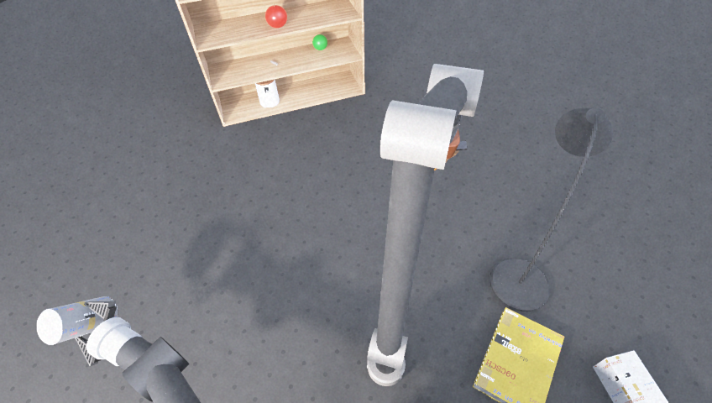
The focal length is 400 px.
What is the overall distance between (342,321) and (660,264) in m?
0.88

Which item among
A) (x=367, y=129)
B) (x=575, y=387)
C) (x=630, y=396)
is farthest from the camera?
(x=367, y=129)

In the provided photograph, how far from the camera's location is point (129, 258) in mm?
1141

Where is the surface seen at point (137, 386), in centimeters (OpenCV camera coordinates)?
(-37.4, 31.7, 67.7)

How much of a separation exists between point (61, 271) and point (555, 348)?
132.1cm

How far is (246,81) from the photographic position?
1394 mm

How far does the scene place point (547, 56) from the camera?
1710 millimetres

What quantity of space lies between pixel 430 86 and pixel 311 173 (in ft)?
2.64

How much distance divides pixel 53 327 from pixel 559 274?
116.0cm

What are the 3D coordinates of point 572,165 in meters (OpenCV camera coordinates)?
(0.718, -0.118, 1.313)

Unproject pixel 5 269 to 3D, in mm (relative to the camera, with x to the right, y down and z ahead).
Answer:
(-1002, 193, 1131)

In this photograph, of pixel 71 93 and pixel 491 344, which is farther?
pixel 71 93

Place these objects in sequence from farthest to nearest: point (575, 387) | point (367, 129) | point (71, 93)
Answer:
point (71, 93) → point (367, 129) → point (575, 387)

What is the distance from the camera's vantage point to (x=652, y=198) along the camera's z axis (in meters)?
1.22

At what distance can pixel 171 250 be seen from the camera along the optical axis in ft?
3.78

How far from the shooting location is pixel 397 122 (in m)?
0.42

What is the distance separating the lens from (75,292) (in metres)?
1.08

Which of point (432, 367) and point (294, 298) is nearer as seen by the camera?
point (432, 367)

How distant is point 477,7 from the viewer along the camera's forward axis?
199.3 centimetres

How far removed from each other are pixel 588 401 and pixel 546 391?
0.10m

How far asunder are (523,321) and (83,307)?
3.165 ft

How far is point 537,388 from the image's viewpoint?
2.856ft

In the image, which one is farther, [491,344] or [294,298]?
[294,298]
